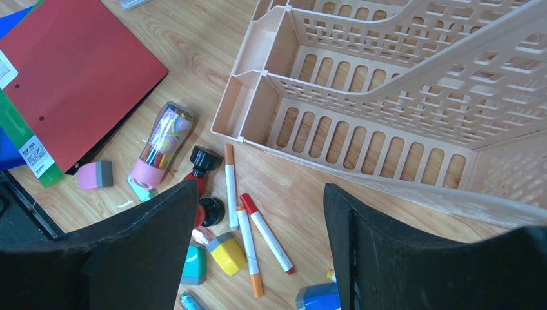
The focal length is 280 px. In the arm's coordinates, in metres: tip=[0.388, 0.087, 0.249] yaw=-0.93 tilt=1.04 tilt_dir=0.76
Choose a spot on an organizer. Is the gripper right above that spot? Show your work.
Organizer: at (384, 90)
Going straight down, the gripper lands at: (304, 192)
Gap right in the picture: about 0.086 m
Gap up in the picture: about 0.085 m
Picture right, in the arm's axes = (cos(yaw), sin(yaw)) = (cos(-0.93), sin(-0.93)) = (0.598, -0.802)
Picture up, in the arm's axes = (-sin(yaw), cos(yaw)) = (0.802, 0.598)
Move = gap right * picture right + gap up * picture up = 0.086 * (0.598, -0.802) + 0.085 * (0.802, 0.598) = (0.120, -0.018) m
New position = tip + move = (0.388, 0.087) + (0.120, -0.018) = (0.508, 0.069) m
Distance to move = sqrt(0.120^2 + (-0.018)^2) = 0.121 m
Lined up (within 0.02 m)? 0.121 >= 0.02, so no
